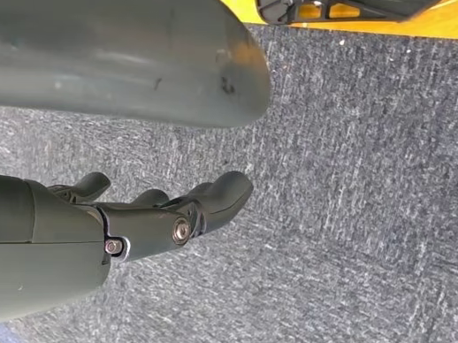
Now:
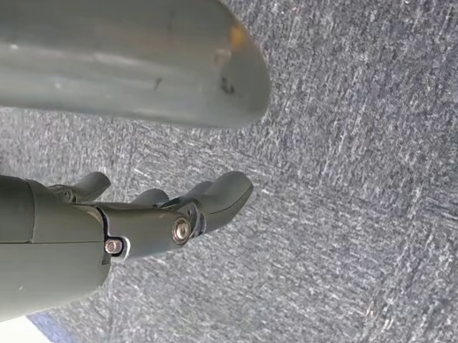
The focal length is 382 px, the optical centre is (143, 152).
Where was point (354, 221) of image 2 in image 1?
[361, 277]
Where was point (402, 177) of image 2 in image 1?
[405, 231]
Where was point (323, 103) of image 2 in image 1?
[319, 157]
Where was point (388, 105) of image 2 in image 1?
[384, 159]
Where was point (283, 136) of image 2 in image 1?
[282, 190]
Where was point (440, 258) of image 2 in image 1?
[455, 318]
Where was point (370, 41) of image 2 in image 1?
[360, 97]
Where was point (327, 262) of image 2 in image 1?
[337, 321]
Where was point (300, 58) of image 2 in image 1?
[293, 114]
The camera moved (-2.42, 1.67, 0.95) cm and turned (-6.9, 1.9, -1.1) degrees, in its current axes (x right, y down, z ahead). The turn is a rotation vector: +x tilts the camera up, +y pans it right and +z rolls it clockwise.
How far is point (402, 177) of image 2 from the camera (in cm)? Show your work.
In image 1: (405, 231)
Lens distortion: small
With the camera's turn undone = (405, 231) rotated by (6.9, -1.9, 1.1) degrees = (381, 187)
Disparity in x = 381 − 402 = -21 px
Pixels from centre = 381 − 143 = 238 px
Depth = (focal length × move right − pixels from centre × move ahead) ÷ disparity = (382 × (-2.42) − 238 × 0.95) ÷ (-21) = (-924.44 − 226.1) ÷ (-21) = -1150.54 ÷ (-21) = 54.8 cm
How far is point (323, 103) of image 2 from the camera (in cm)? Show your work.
In image 1: (319, 157)
Lens distortion: small
With the camera's turn undone = (319, 157) rotated by (6.9, -1.9, 1.1) degrees = (305, 114)
Disparity in x = 305 − 323 = -18 px
Pixels from centre = 305 − 143 = 162 px
Depth = (focal length × move right − pixels from centre × move ahead) ÷ disparity = (382 × (-2.42) − 162 × 0.95) ÷ (-18) = (-924.44 − 153.9) ÷ (-18) = -1078.34 ÷ (-18) = 59.9 cm
